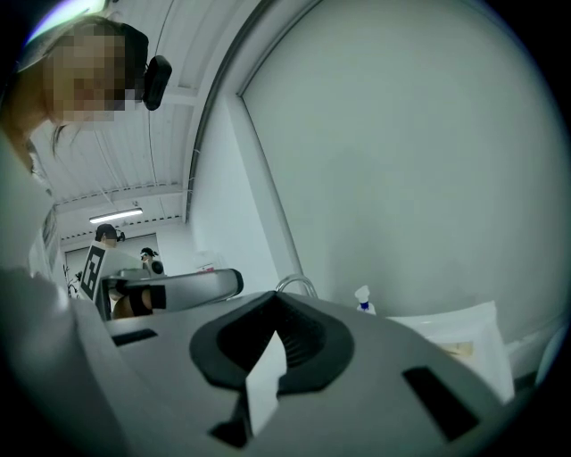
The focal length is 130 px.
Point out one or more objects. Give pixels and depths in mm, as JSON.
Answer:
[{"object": "bottle", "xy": [364, 301], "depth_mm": 280}]

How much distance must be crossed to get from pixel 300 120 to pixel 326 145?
214 millimetres

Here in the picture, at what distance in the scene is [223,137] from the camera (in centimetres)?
86.5

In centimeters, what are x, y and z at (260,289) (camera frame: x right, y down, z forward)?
(-14.9, 39.8, 79.8)

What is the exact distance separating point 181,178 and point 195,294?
270.6 centimetres

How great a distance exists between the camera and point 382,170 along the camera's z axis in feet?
1.198

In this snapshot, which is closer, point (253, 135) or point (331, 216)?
point (331, 216)

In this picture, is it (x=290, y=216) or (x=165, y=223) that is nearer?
(x=290, y=216)

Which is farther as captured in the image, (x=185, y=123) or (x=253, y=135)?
(x=185, y=123)

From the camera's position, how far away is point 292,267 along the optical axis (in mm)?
696

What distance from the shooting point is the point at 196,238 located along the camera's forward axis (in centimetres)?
252.4

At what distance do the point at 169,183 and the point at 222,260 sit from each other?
1.924 meters

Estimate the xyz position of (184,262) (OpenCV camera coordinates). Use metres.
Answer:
(-2.653, 0.970, 3.062)

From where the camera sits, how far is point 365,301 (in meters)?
0.280

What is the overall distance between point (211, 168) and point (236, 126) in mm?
577

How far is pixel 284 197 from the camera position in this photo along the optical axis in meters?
0.727

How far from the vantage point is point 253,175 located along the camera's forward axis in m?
0.723

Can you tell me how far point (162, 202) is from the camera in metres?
2.316
